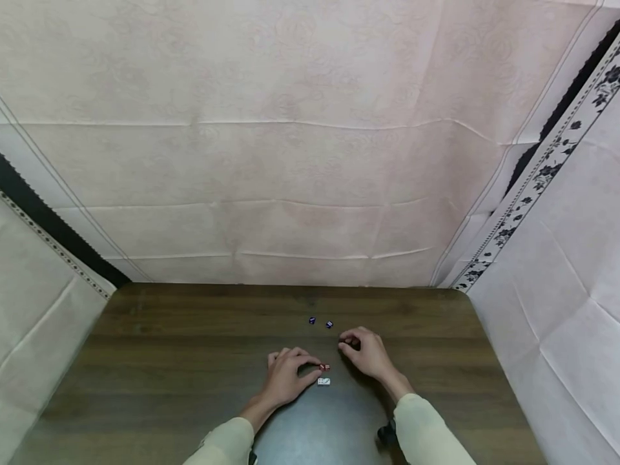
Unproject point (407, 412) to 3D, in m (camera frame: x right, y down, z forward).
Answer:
(0.171, 0.349, 0.529)

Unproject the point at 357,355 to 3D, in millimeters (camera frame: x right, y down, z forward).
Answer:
(102, 295, 657)

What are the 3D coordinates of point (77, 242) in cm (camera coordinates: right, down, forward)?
(-52.1, 2.6, 70.4)

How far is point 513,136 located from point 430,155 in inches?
5.48

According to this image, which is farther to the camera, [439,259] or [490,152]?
[439,259]

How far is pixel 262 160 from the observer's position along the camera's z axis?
1.806 feet

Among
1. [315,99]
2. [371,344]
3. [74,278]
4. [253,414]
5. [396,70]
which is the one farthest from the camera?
[74,278]

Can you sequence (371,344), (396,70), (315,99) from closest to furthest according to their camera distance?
(396,70) → (315,99) → (371,344)

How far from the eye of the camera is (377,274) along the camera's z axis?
82.8cm

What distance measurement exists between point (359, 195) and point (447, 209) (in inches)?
8.78

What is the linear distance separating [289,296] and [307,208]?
35.8 centimetres

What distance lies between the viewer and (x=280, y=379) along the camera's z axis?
0.621 meters

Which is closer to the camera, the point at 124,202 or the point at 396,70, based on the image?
the point at 396,70

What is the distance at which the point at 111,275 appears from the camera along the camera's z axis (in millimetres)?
839

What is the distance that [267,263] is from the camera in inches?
31.46

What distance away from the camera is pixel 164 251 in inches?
29.33

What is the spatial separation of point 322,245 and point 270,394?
1.163ft

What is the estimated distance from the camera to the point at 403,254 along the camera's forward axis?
783 millimetres

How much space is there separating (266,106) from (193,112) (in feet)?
0.360

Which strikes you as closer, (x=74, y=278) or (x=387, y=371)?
(x=387, y=371)

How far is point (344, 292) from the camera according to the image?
0.884 metres

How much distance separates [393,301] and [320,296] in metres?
0.209

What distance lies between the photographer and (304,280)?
0.868m
